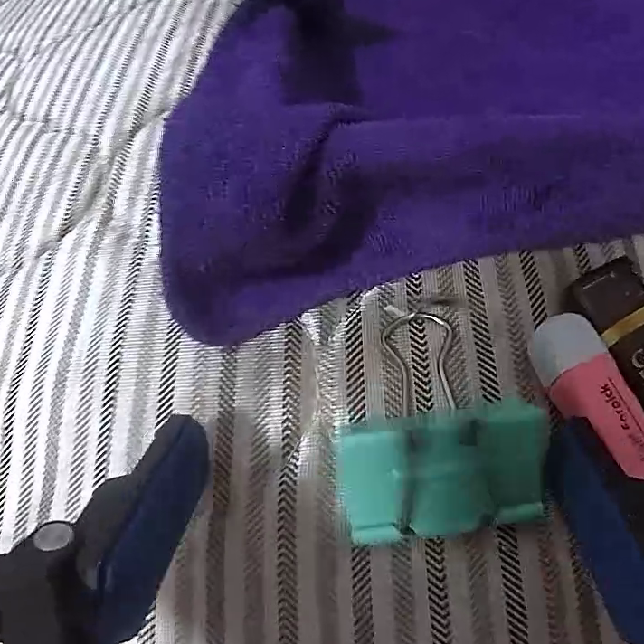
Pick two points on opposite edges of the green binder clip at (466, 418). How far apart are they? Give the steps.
Real size: about 4.2 cm
Opposite edges: (337, 434), (540, 409)
Apparent size = sqrt((540 - 337)^2 + (434 - 409)^2) = 205 px
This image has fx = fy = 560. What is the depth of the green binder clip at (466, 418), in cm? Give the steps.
Depth = focal length * real size / apparent size = 560 * 4.2 / 205 = 11.5 cm
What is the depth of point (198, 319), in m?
0.125
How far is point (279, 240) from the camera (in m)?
0.120
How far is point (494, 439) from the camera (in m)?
0.108
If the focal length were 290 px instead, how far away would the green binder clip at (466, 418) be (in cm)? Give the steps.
Depth = focal length * real size / apparent size = 290 * 4.2 / 205 = 5.9 cm
